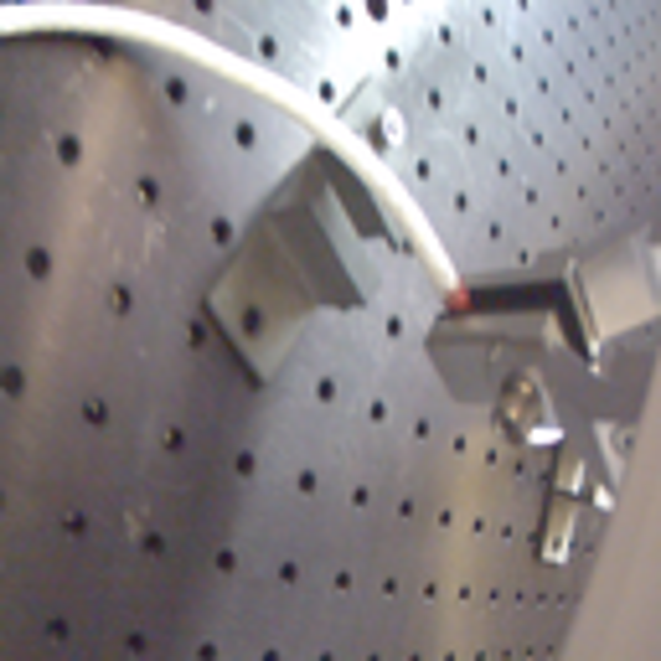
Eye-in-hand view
The photo places the grey bracket at (296, 265) at a depth of 17.5 centimeters.
The photo places pixel (255, 601) at a depth of 17.5 centimeters.
The photo places pixel (250, 420) at a depth of 17.2 centimeters.
